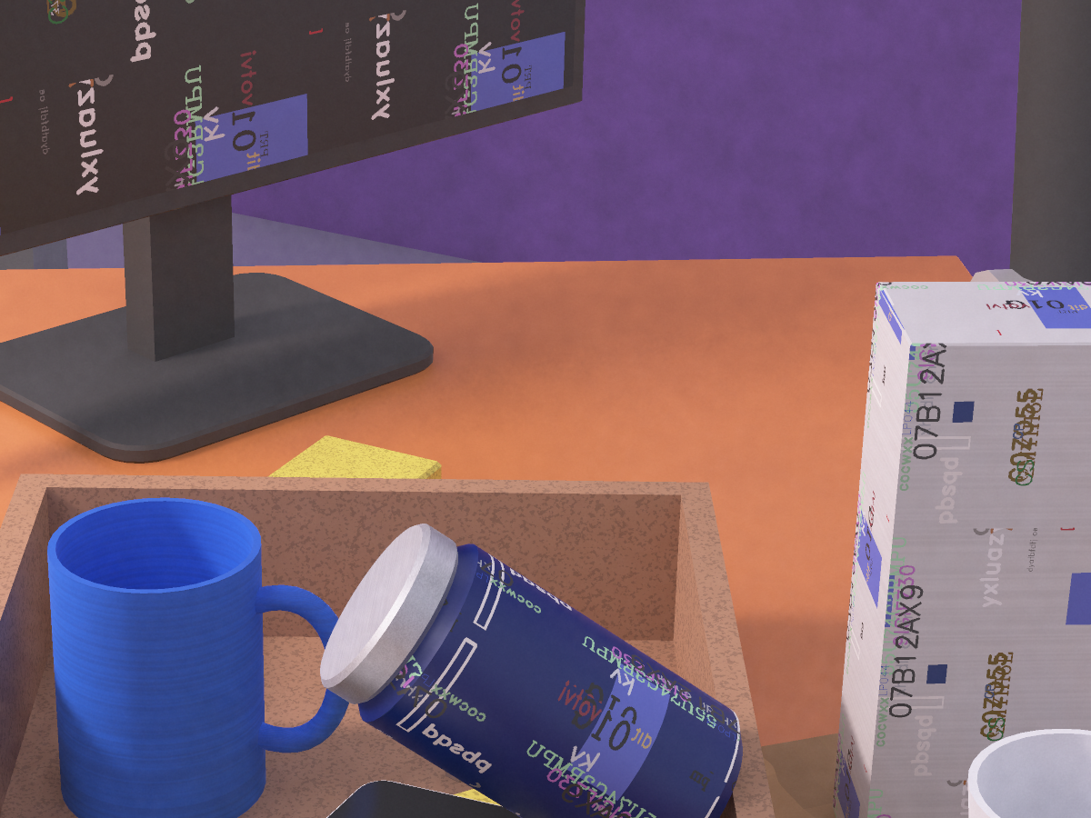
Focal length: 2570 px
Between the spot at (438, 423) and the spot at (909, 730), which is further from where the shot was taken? the spot at (438, 423)
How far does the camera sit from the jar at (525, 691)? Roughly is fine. approx. 86 centimetres
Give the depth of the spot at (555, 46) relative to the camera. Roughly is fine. approx. 154 centimetres
